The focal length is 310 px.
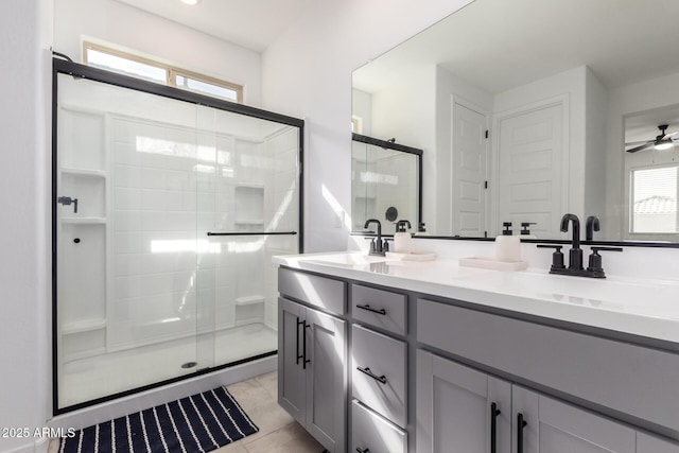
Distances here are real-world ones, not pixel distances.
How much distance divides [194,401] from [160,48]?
286cm

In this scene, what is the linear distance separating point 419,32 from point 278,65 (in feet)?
5.80

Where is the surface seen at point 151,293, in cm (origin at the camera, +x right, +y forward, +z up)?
(-149, 247, -53)

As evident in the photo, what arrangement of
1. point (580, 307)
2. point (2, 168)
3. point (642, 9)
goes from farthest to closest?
point (2, 168)
point (642, 9)
point (580, 307)

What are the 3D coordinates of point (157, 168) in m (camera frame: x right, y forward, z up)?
(-1.37, 2.36, 0.44)

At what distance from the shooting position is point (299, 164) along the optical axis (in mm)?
2609

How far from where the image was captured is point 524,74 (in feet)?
4.30

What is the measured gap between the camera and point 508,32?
1362 mm

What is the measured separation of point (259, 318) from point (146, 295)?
0.89m

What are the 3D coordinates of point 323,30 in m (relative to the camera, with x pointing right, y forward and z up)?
(-0.13, 2.44, 1.53)

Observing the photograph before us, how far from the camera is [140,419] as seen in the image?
1.75m

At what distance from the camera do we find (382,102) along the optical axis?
197 cm

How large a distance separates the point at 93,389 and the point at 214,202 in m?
1.35

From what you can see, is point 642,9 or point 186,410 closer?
point 642,9

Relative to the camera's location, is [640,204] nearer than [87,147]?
Yes

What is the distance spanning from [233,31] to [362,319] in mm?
2993

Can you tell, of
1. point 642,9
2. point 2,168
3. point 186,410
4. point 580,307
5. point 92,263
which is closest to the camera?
point 580,307

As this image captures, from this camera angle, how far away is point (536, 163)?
4.16ft

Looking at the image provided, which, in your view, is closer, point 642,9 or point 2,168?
point 642,9

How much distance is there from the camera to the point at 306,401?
148 centimetres

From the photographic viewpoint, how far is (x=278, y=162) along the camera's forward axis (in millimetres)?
2656

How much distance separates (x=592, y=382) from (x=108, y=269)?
2.76 m

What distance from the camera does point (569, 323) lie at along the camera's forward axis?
68 cm
